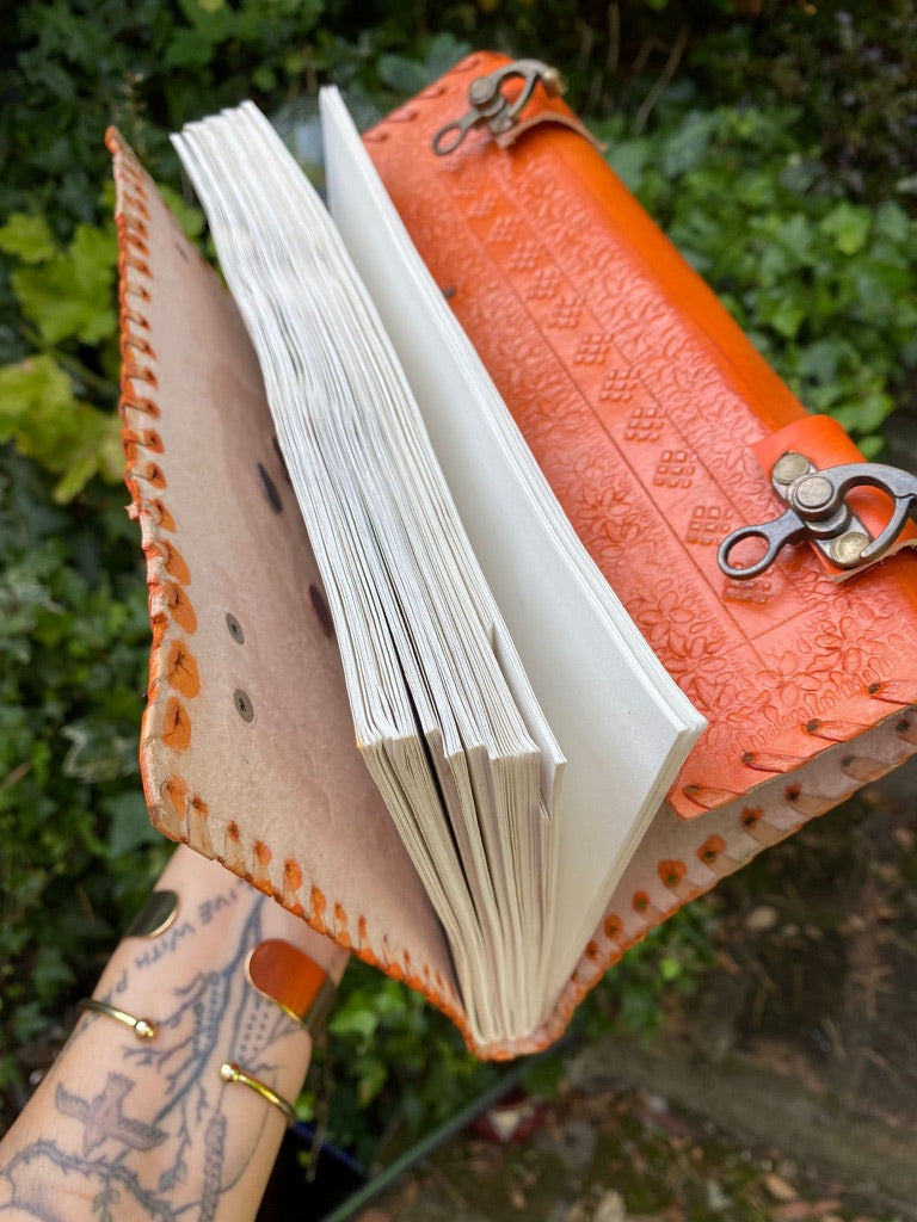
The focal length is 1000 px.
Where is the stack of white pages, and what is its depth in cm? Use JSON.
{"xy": [439, 574], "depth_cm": 20.6}
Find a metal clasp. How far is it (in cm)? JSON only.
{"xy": [498, 102], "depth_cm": 27.3}
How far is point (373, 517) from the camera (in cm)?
21.1
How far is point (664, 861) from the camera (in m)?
0.249
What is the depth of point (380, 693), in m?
0.190
